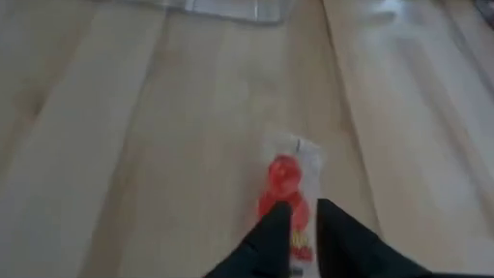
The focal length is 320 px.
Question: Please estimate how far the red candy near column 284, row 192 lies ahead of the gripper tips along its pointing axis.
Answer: 4.8 centimeters along the approach axis.

